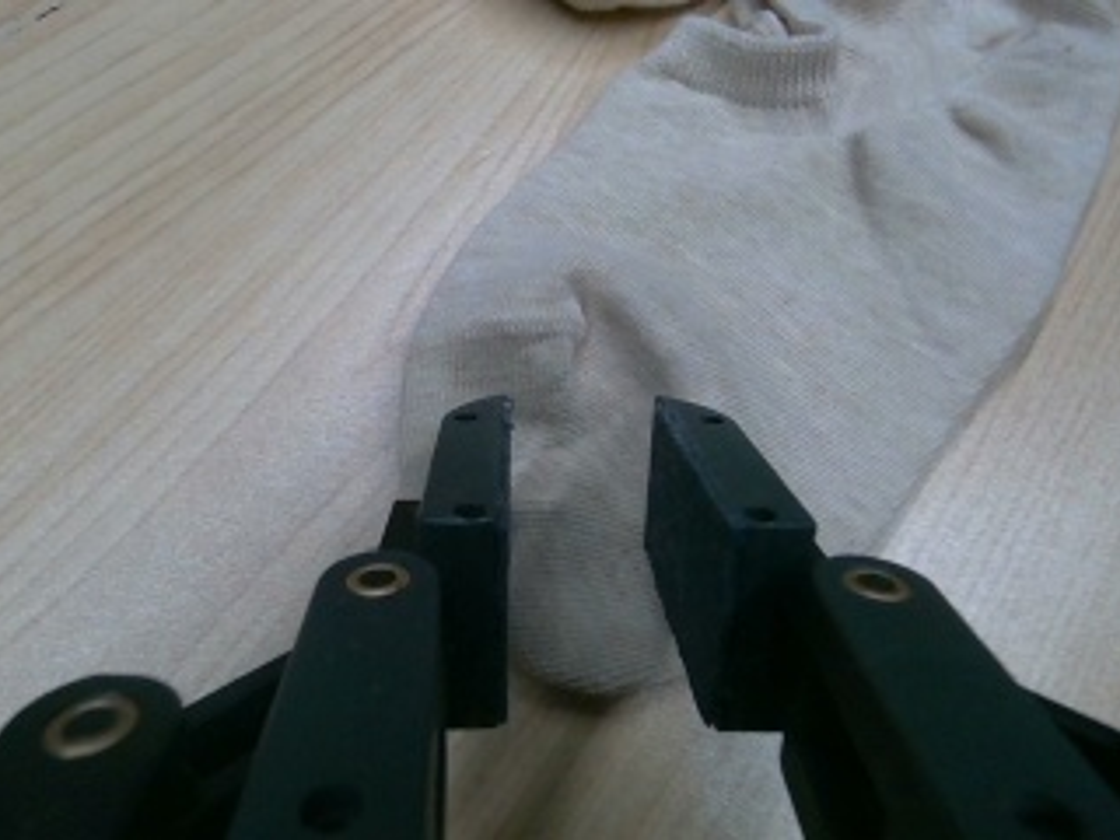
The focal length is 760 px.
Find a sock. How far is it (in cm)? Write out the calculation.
Location: (778, 250)
Edges: (590, 115), (937, 450)
Span in the image = sqrt((937 - 590)^2 + (450 - 115)^2) = 482 px
True span: about 8.1 cm
Depth = focal length * true span / span in the image = 760 * 8.1 / 482 = 12.8 cm
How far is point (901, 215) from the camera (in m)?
0.13
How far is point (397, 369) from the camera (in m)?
0.12
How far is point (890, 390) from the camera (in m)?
0.11
